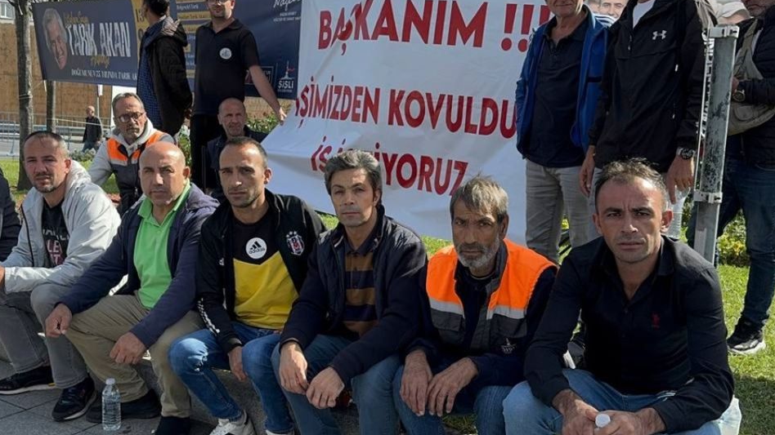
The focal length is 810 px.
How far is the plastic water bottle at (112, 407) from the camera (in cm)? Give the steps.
Edge pixels: (110, 378), (112, 431)
Real span ≈ 27.5 cm
Span in the image = sqrt((112 - 110)^2 + (431 - 378)^2) = 53 px
Distance from the camera = focal length * real span / span in the image = 810 * 27.5 / 53 = 420.3 cm
